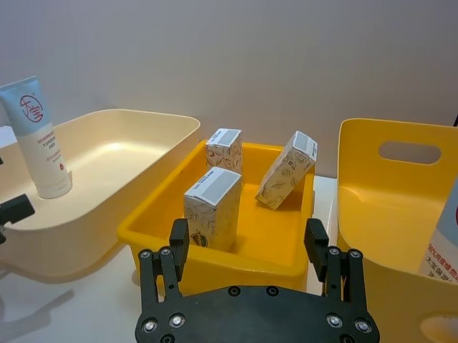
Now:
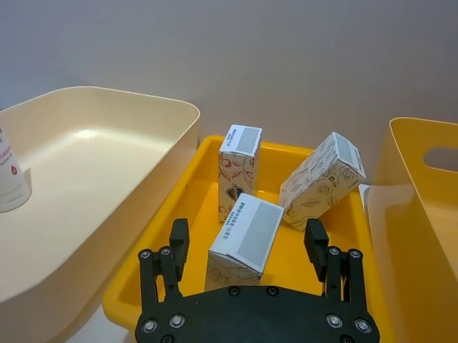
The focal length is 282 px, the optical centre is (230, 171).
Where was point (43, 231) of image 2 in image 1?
[79, 210]
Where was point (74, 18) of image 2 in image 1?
[107, 58]
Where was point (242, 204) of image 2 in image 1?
[212, 172]
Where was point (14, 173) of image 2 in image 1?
[61, 169]
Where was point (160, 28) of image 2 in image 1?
[169, 62]
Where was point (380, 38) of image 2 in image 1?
[331, 59]
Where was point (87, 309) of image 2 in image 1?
[108, 256]
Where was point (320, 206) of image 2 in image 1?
[286, 187]
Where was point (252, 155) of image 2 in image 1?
[229, 146]
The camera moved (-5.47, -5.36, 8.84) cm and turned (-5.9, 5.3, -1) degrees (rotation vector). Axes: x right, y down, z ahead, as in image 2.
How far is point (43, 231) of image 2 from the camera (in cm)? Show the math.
In image 1: (79, 210)
Lens distortion: small
With the camera's turn undone = (79, 210) rotated by (5.9, -5.3, 1) degrees = (45, 179)
Shift in y = 179 - 231 = -52 px
Pixels from centre = 179 - 171 = 8 px
Depth = (focal length × move down - pixels from centre × move ahead) / shift = (282 × (-5.36) - 8 × 8.84) / (-52) = (-1511.52 - 70.72) / (-52) = -1582.24 / (-52) = 30.4 cm
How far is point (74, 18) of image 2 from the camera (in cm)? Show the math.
In image 1: (107, 58)
Lens distortion: small
With the camera's turn undone = (107, 58) rotated by (5.9, -5.3, 1) degrees = (70, 14)
Shift in x = 70 - 74 = -4 px, too small to triangulate
Estimated depth ≈ 40.5 cm
